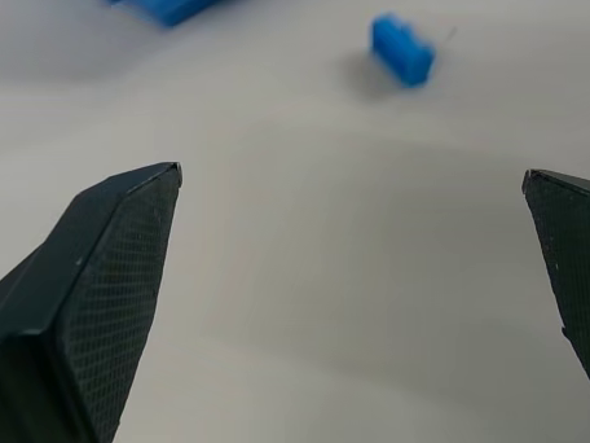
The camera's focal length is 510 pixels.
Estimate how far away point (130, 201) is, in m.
0.08
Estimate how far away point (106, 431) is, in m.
0.07
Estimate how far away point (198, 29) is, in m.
0.26
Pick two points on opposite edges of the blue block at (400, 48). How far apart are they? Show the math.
True size ≈ 1.9 cm
Edges: (384, 65), (416, 33)
Size in the image = sqrt((416 - 384)^2 + (65 - 33)^2) = 45 px
